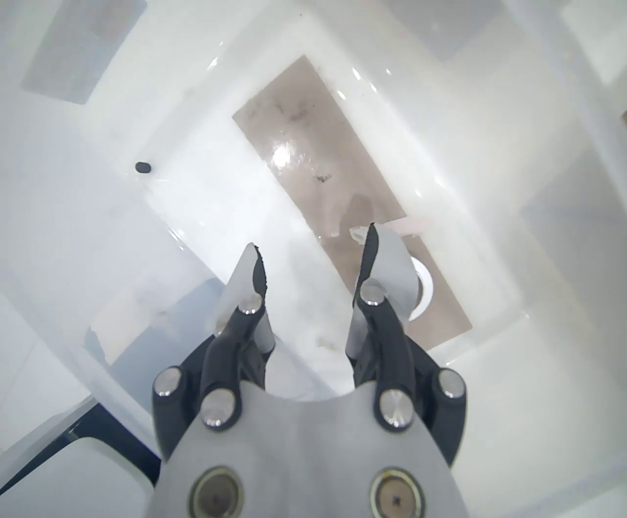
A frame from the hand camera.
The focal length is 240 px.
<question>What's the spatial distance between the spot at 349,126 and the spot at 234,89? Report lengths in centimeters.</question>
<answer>Somewhere around 7.7 cm.</answer>
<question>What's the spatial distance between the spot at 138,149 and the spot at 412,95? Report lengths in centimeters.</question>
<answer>Somewhere around 18.9 cm.</answer>
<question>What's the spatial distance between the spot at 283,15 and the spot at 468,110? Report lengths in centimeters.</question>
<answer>Somewhere around 12.5 cm.</answer>
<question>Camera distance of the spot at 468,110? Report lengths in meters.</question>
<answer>About 0.136 m.</answer>
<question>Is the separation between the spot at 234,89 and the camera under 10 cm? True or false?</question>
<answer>False.</answer>
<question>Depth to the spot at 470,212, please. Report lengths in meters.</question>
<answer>The spot at 470,212 sits about 0.150 m away.</answer>
